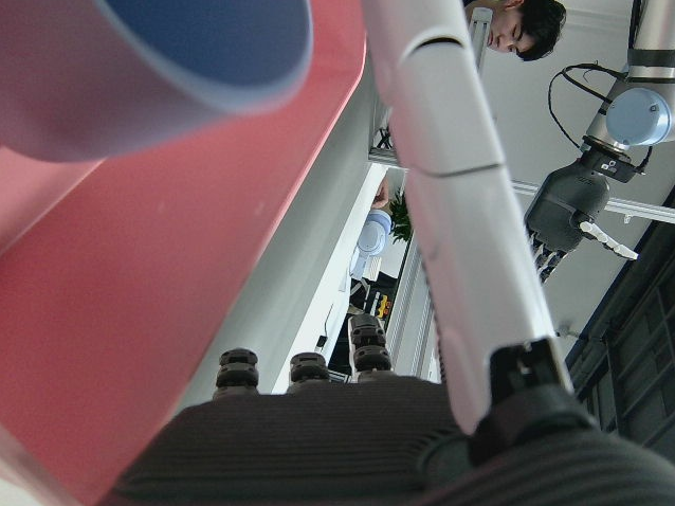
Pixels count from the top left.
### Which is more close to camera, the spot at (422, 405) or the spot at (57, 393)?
The spot at (422, 405).

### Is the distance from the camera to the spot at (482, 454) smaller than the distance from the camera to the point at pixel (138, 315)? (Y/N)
Y.

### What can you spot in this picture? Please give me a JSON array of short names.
["pink container", "blue and pink cup-like object", "black robot hand", "white robot finger", "robot arm", "person", "green plant", "metal frame"]

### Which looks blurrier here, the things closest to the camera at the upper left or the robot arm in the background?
The things closest to the camera

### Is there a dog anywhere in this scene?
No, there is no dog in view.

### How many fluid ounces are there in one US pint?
16 US fluid ounces

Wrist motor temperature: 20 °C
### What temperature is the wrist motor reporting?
The wrist motor is reporting 20 °C.

